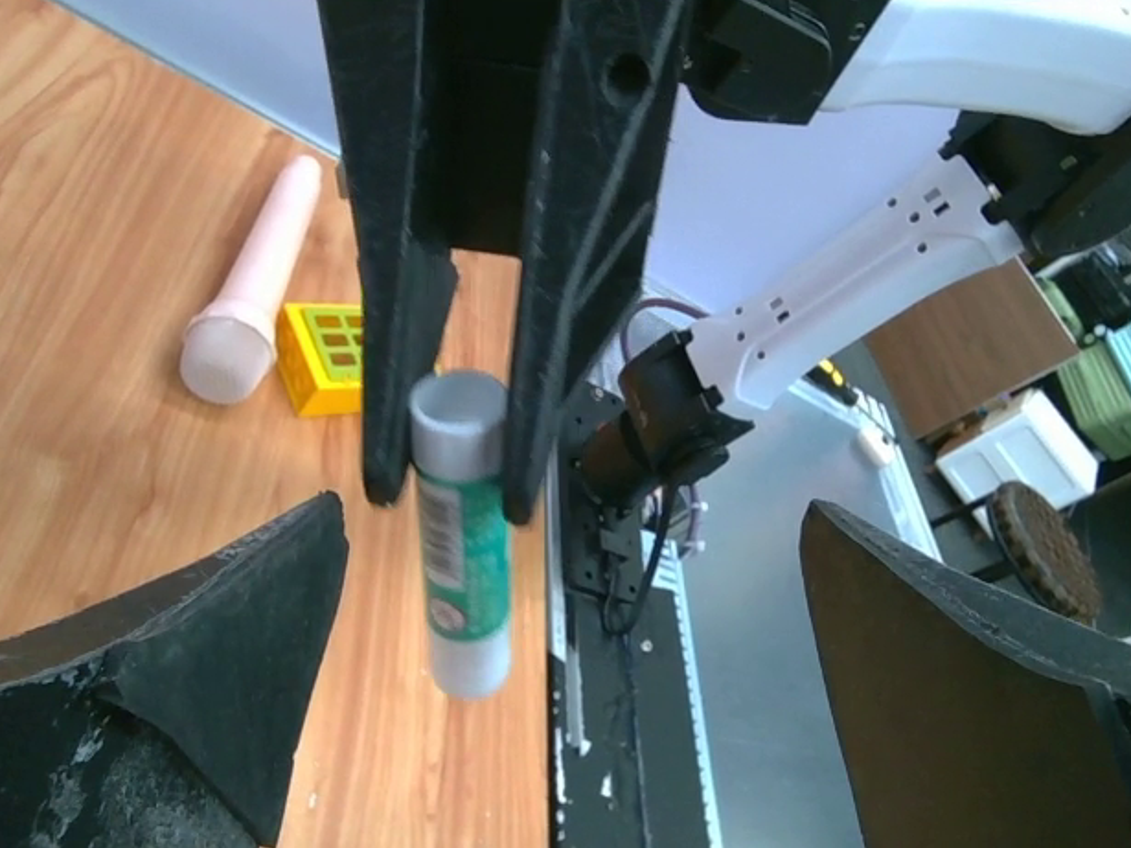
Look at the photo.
[request] How broad is the glue stick? Tell me briefly.
[reply] The glue stick is roughly 0.7 in across.
[request] Along the viewing direction, how far away is the glue stick? Use a full sentence.
[reply] The picture puts the glue stick at a depth of 5.8 in.
